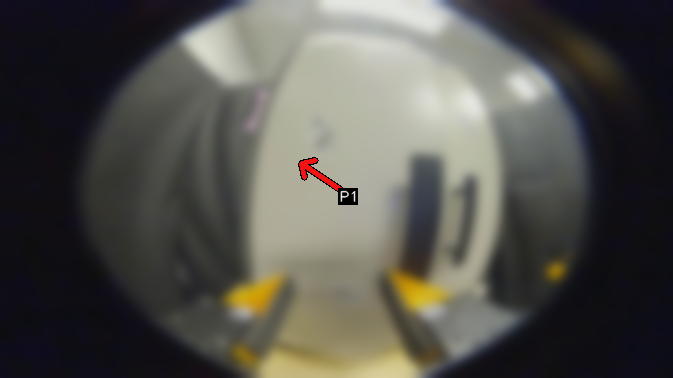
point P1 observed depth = 19.8 centimetres
